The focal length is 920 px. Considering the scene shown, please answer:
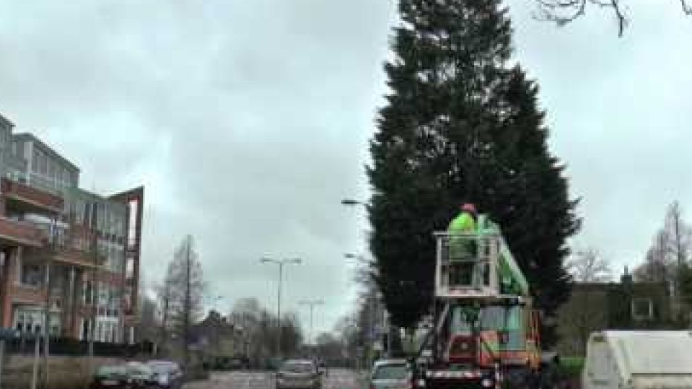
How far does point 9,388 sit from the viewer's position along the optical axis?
3593 centimetres

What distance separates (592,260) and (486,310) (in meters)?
42.1

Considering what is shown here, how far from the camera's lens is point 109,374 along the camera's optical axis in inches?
1382

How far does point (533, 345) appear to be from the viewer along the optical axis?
2182 centimetres

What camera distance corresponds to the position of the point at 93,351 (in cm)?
5425

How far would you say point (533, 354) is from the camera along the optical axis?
21660 mm

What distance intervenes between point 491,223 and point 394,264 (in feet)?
45.6

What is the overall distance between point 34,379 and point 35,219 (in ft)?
108

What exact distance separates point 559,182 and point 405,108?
6697mm

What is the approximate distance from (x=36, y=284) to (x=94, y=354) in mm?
7971

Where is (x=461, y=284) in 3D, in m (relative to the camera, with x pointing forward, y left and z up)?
(21.10, -2.66, -2.08)

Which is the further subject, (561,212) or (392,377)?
(561,212)

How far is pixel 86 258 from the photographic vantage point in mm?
57121

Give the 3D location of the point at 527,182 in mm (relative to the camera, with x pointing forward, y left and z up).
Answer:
(34118, -6767, 434)

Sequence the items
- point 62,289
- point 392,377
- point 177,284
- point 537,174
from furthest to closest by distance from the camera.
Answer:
point 177,284 → point 62,289 → point 537,174 → point 392,377

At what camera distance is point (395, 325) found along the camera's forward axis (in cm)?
3885

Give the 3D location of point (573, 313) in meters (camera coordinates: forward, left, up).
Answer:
(60.28, -15.07, -7.89)

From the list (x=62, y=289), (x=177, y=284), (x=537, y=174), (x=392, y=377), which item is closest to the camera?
(x=392, y=377)

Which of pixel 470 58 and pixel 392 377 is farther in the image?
pixel 470 58

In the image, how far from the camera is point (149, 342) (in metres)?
69.2

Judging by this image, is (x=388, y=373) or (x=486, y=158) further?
(x=486, y=158)

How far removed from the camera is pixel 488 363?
2045 centimetres

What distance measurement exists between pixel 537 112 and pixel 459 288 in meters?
17.5
